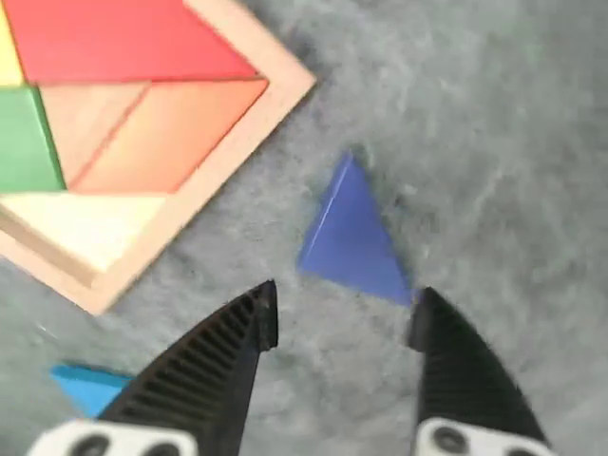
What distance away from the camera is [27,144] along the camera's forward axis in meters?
0.14

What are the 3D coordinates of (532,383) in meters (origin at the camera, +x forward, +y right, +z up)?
(0.185, 0.100, -0.069)

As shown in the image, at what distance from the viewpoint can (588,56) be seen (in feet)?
0.42

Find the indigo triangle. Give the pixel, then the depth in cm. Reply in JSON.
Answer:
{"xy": [351, 238], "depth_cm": 15.3}

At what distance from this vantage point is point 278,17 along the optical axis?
12.9 centimetres

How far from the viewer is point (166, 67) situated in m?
0.13

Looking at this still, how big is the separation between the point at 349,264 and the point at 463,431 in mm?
86

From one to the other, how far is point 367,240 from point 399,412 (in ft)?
0.30

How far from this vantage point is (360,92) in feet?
0.45

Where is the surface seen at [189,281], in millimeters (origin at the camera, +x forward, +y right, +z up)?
(169, -43, -23)

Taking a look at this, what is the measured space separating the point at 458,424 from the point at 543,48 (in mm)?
111

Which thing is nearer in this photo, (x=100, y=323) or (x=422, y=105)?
(x=422, y=105)

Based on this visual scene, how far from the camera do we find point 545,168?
0.14m

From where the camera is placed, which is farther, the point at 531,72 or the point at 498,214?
the point at 498,214

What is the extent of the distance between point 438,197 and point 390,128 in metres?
0.03

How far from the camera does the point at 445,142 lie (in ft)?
0.47

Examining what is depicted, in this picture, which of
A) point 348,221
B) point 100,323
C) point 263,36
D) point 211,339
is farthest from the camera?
point 100,323

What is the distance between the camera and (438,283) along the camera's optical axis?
0.17m
